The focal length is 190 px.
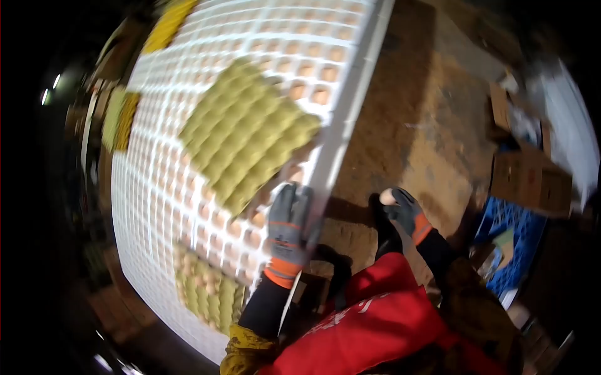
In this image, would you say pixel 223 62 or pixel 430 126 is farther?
pixel 430 126

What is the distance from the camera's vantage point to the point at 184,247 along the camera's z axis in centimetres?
48.8

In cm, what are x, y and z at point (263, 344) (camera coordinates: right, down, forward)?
(-10.4, 27.9, 26.0)

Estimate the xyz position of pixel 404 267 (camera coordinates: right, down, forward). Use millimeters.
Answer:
(293, 263, 589)

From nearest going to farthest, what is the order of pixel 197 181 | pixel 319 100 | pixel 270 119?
pixel 270 119
pixel 319 100
pixel 197 181

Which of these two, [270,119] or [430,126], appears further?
[430,126]

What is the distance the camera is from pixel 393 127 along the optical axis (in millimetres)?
1174

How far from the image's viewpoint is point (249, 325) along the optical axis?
297mm

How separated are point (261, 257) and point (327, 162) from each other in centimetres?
28.2

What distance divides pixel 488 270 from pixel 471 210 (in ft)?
1.630

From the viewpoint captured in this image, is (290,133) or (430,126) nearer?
(290,133)

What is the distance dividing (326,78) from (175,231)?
646 millimetres

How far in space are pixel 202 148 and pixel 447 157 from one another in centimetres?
139.2

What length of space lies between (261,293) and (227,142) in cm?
32.3

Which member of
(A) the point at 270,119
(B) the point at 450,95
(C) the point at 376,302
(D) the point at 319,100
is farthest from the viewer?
(B) the point at 450,95

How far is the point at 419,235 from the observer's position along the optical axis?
15.78 inches

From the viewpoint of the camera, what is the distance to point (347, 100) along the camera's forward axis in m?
0.424

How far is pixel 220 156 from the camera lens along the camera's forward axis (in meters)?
0.391

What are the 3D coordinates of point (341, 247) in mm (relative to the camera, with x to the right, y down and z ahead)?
(148, 385, 1298)

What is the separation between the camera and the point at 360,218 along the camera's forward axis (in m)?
1.263

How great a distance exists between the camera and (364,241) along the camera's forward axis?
1.286 meters

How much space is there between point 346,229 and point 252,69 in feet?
3.660

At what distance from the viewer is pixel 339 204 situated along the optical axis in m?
1.270
